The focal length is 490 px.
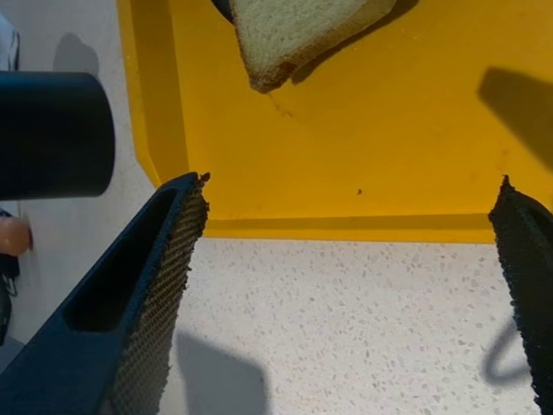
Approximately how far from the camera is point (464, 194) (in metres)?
0.220

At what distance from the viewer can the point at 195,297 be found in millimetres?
414

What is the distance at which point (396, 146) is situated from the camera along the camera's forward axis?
0.244 meters

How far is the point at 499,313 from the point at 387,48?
138 millimetres

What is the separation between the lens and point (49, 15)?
0.590 meters

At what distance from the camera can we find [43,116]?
47.1 cm

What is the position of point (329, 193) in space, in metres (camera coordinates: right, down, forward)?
(0.031, -0.008, 0.283)

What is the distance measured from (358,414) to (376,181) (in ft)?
0.470

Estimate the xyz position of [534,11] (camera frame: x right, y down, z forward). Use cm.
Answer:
(10.2, -7.8, 18.9)

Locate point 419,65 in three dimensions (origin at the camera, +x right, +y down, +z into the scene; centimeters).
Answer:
(6.8, -6.7, 22.9)

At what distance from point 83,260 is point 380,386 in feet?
1.435

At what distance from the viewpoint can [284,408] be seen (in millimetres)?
341

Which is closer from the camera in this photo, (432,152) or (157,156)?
(432,152)

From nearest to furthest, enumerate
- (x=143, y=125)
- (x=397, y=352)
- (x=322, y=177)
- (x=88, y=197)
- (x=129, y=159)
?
1. (x=397, y=352)
2. (x=322, y=177)
3. (x=143, y=125)
4. (x=129, y=159)
5. (x=88, y=197)

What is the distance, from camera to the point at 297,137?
0.297 m

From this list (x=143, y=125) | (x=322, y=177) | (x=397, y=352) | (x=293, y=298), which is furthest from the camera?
(x=143, y=125)

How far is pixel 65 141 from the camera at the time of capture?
1.586 feet

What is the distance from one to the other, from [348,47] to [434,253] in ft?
0.384

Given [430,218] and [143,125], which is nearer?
[430,218]

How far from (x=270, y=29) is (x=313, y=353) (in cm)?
19.7

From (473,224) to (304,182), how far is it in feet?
0.373

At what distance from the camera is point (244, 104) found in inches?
13.01

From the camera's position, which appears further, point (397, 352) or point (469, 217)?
point (397, 352)
